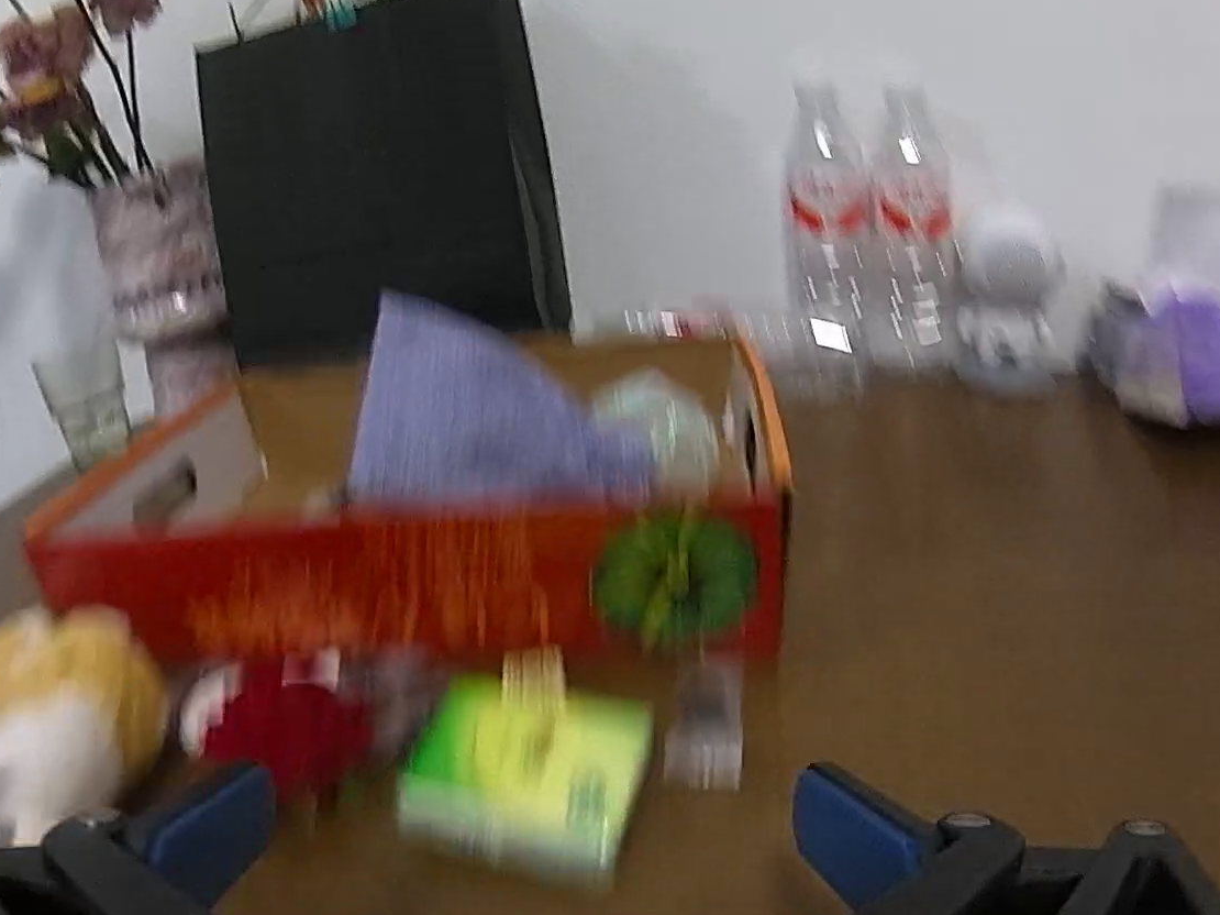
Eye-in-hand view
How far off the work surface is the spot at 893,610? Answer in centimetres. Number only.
0.0

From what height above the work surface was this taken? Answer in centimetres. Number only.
18.6

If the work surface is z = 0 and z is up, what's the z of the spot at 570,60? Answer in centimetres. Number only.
26.0

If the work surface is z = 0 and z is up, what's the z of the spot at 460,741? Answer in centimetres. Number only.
2.5

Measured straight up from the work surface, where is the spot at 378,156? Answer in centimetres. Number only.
20.2

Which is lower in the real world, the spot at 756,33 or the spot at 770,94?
spot at 770,94

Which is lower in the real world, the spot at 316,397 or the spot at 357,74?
spot at 316,397

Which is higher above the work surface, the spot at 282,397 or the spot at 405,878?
spot at 282,397

